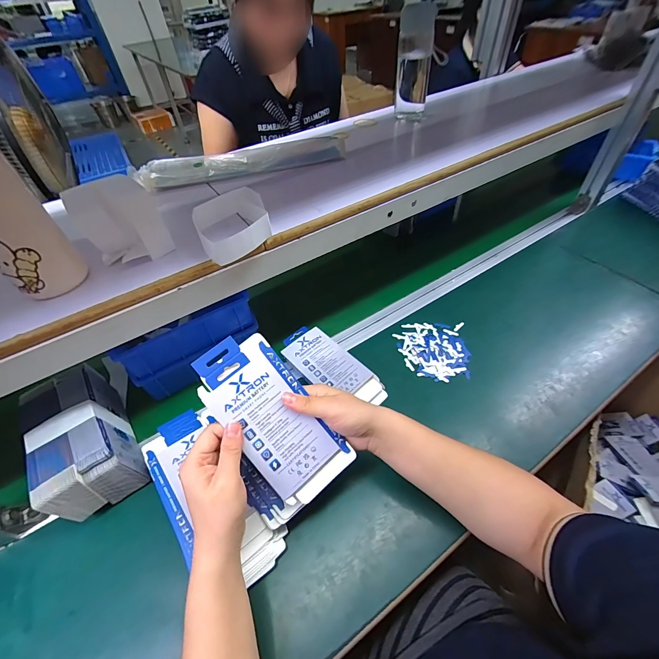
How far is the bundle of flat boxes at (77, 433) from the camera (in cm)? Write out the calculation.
Edge pixels: (50, 378), (98, 511)
Physical span ≈ 19.2 cm
Span in the image = √((98 − 50)² + (511 − 378)²) = 141 px
Focal length ≈ 320 px
Depth = focal length × physical span / span in the image = 320 × 19.2 / 141 = 43.6 cm
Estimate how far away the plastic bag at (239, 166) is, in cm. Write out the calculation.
Edge pixels: (134, 179), (344, 149)
Physical span ≈ 34.1 cm
Span in the image = √((344 − 134)² + (179 − 149)²) = 212 px
Depth = focal length × physical span / span in the image = 320 × 34.1 / 212 = 51.5 cm
